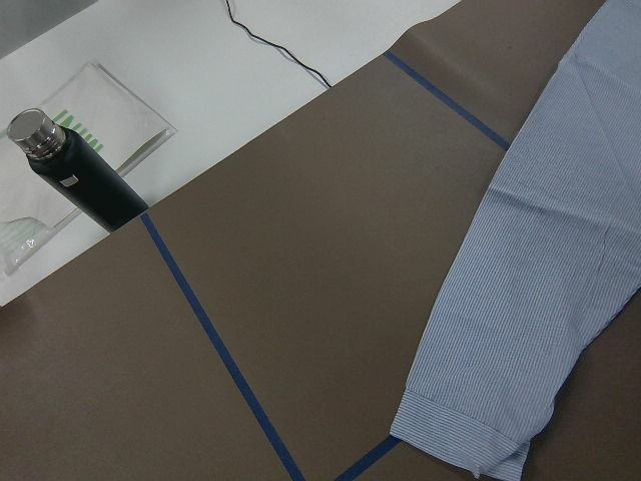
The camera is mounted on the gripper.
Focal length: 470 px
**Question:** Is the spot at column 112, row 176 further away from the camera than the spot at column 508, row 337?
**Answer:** Yes

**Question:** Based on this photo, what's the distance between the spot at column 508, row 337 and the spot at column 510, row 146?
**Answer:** About 0.23 m

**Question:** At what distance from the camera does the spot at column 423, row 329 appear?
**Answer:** About 0.47 m

